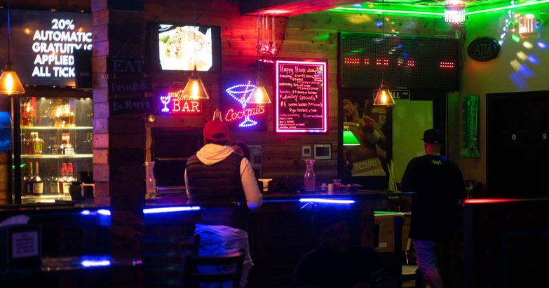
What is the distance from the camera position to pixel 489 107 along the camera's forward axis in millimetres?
10632

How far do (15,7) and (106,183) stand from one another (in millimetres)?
3945

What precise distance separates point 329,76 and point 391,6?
1.28 m

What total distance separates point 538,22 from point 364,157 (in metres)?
2.86

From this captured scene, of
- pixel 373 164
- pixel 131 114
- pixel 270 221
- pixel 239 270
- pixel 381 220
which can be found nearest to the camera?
pixel 239 270

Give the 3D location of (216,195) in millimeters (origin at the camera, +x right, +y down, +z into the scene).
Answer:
(-453, 398, 6021)

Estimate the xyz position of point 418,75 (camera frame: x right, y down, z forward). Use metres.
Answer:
(2.01, -0.96, 10.81)

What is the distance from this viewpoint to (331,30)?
33.8 feet

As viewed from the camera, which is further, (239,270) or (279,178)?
(279,178)

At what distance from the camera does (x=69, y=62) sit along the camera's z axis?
8820 mm

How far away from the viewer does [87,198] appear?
7.60 m

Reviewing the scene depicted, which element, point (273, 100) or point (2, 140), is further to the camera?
point (273, 100)

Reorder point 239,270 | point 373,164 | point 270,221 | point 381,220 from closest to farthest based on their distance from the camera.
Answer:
1. point 239,270
2. point 270,221
3. point 381,220
4. point 373,164

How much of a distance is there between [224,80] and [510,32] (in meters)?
3.91

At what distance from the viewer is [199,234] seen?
6056mm

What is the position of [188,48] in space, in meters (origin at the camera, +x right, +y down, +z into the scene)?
(-1.03, -1.14, 9.29)

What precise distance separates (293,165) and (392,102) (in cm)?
162

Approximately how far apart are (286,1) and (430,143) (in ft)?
9.50

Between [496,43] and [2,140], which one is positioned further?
[496,43]

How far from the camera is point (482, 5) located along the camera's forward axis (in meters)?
10.4

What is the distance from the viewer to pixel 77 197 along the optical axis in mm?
8022

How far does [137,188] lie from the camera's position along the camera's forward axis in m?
5.56

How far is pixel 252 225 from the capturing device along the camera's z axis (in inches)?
293
